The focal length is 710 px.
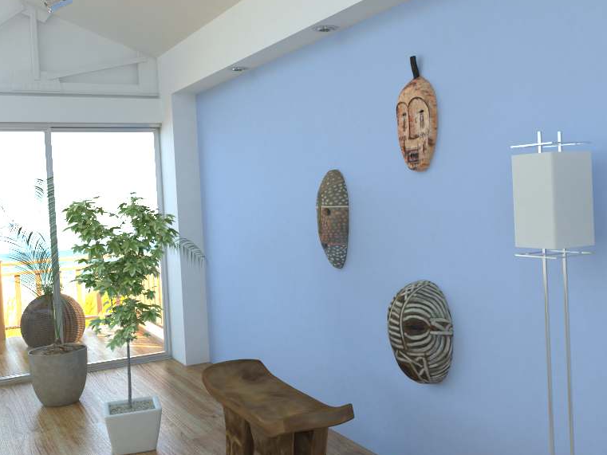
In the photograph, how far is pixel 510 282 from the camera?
2.68 metres

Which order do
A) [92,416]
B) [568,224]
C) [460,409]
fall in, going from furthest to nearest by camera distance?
[92,416] → [460,409] → [568,224]

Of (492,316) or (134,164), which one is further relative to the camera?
(134,164)

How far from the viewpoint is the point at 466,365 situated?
116 inches

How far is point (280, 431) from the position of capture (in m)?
2.79

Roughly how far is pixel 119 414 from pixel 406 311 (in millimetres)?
1735

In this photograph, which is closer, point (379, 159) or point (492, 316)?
point (492, 316)

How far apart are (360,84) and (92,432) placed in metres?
2.58

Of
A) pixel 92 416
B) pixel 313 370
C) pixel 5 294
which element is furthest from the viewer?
pixel 5 294

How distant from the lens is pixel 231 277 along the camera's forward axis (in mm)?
5335

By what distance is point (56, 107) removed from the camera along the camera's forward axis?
561 centimetres

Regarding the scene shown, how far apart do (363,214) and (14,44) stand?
3478 millimetres

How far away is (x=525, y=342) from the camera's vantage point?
2630 mm

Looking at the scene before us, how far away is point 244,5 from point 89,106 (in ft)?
6.60

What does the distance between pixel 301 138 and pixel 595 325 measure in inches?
88.8

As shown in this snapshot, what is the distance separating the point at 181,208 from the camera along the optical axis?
227 inches

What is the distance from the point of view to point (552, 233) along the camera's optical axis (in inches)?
84.3

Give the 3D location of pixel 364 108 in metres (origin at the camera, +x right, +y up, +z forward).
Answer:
(0.30, 0.60, 3.52)

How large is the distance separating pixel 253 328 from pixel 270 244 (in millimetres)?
719

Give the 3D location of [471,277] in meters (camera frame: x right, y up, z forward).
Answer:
(0.69, -0.21, 2.88)

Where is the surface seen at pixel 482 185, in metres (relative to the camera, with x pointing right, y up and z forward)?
(0.71, 0.17, 2.78)

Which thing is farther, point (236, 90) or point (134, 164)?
point (134, 164)

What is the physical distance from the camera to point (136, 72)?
19.6 ft
